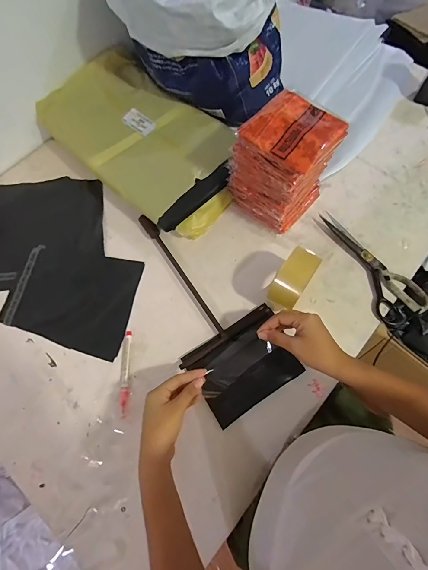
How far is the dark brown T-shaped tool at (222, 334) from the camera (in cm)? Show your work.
Edge pixels: (138, 218), (272, 314)
Real size across the line of sight ~ 30.6 cm
Apparent size = sqrt((272 - 138)**2 + (314 - 218)**2) = 165 px
Focal length ~ 310 px
Depth = focal length * real size / apparent size = 310 * 30.6 / 165 = 57.5 cm
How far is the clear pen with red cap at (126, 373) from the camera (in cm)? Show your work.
Edge pixels: (126, 331), (124, 416)
Real size across the line of sight ~ 14.3 cm
Apparent size = sqrt((126 - 124)**2 + (416 - 331)**2) = 85 px
Depth = focal length * real size / apparent size = 310 * 14.3 / 85 = 52.2 cm
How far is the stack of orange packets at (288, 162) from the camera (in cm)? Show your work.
Edge pixels: (312, 104), (249, 214)
Real size across the line of sight ~ 22.8 cm
Apparent size = sqrt((312 - 249)**2 + (214 - 104)**2) = 127 px
Depth = focal length * real size / apparent size = 310 * 22.8 / 127 = 55.7 cm
